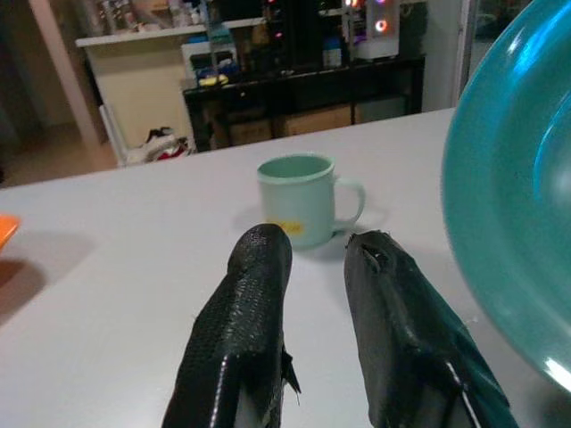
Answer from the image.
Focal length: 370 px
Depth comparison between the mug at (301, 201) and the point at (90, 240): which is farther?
The point at (90, 240)

